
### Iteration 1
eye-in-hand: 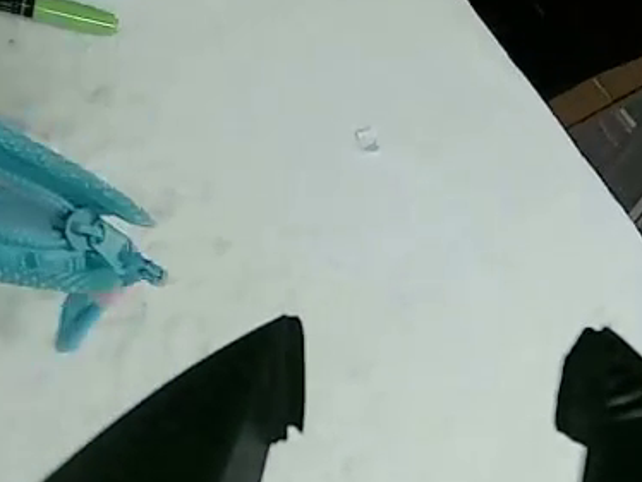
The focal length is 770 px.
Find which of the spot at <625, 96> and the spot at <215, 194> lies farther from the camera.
It's the spot at <625, 96>.

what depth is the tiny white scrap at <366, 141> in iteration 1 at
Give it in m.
That's 0.457 m.


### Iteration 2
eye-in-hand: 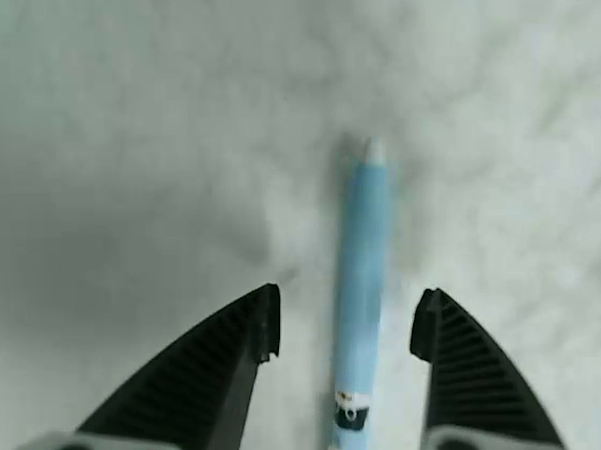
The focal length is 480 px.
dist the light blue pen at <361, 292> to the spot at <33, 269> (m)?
approx 0.112 m

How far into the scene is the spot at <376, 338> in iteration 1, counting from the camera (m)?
Roughly 0.424 m.

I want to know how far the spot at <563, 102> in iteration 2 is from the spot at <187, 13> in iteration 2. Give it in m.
Just about 0.112 m.

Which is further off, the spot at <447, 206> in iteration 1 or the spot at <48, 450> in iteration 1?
It would be the spot at <447, 206> in iteration 1.

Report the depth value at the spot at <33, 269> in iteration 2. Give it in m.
The camera is 0.167 m from the spot at <33, 269> in iteration 2.

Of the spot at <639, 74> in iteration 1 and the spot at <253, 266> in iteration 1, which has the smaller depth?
I'd say the spot at <253, 266> in iteration 1.

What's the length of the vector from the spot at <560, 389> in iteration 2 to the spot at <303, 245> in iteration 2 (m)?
Around 0.108 m.

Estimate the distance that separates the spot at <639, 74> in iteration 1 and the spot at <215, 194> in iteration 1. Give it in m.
Somewhere around 1.068 m.

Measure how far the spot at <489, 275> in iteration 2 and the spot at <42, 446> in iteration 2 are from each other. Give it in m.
I'd say 0.135 m.

